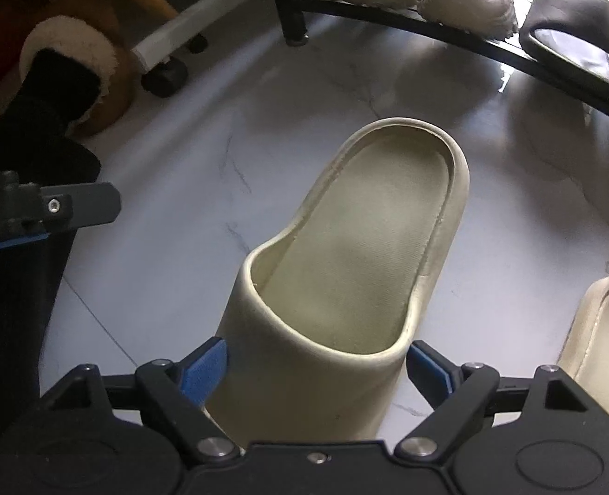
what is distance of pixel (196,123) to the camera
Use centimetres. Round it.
Roughly 32 cm from the viewpoint.

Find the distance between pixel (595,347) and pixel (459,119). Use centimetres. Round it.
The distance is about 21 cm.

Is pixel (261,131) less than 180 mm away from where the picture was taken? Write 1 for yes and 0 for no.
0

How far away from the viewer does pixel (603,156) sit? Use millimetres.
228 mm.

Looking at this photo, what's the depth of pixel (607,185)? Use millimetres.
Pixel (607,185) sits about 216 mm away.

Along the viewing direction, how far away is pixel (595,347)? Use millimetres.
Its depth is about 170 mm.

